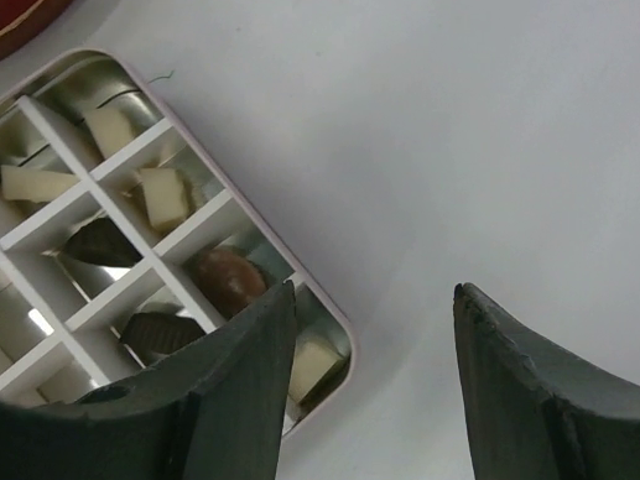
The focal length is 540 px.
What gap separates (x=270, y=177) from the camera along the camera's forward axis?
28.4 centimetres

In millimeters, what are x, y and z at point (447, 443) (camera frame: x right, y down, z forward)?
(66, 105, 271)

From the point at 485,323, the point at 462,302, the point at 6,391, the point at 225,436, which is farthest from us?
the point at 6,391

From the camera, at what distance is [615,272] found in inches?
10.88

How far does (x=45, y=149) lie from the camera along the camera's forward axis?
0.922 feet

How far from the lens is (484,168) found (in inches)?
11.10

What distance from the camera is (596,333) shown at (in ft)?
0.90

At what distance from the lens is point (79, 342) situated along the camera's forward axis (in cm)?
22.9

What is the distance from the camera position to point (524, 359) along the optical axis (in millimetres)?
87

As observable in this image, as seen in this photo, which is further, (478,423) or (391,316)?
(391,316)

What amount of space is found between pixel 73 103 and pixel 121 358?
117 mm

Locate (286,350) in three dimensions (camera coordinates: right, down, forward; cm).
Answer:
(-0.8, 2.7, 13.4)

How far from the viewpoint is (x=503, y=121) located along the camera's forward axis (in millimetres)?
284

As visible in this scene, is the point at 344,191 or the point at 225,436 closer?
the point at 225,436

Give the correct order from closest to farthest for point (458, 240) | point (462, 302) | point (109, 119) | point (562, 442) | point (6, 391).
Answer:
point (562, 442) → point (462, 302) → point (6, 391) → point (109, 119) → point (458, 240)

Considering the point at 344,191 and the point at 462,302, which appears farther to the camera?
the point at 344,191

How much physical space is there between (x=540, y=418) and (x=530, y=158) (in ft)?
0.79

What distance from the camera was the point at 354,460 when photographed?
0.27 m

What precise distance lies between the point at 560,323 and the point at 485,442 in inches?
7.75

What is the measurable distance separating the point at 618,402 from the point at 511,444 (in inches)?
0.89

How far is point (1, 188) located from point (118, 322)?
0.271 ft

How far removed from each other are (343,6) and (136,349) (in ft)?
0.68

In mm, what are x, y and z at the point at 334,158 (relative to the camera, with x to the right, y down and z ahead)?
(9, -43, 284)
